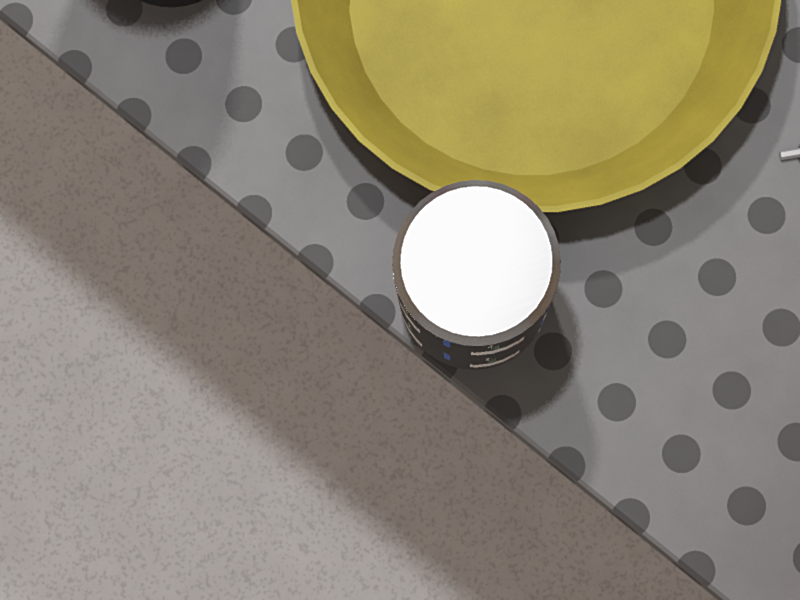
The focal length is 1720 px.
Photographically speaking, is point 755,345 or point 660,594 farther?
point 660,594

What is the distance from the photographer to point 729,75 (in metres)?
0.842

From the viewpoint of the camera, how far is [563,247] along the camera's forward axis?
86.1cm

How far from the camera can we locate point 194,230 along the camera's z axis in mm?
1715

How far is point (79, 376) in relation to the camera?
1698 mm

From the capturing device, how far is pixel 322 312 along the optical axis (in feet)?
5.577

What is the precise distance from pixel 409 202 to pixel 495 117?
0.061 m

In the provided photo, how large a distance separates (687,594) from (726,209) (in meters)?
0.862

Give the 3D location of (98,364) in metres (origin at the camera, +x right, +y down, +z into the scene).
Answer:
(-0.298, 0.064, 1.699)

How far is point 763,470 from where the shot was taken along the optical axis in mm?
843

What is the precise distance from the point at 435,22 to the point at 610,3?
9.0cm

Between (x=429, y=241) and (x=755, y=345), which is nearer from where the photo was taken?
(x=429, y=241)

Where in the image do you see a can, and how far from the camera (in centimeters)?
[475,273], 74.9 centimeters

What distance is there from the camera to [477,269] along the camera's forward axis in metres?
0.750

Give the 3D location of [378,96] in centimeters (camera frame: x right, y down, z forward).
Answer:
(-1.1, -10.3, 87.0)

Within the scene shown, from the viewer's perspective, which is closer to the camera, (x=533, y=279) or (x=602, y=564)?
(x=533, y=279)

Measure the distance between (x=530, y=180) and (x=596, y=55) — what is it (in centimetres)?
7.5

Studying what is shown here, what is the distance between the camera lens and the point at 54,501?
1.681 m
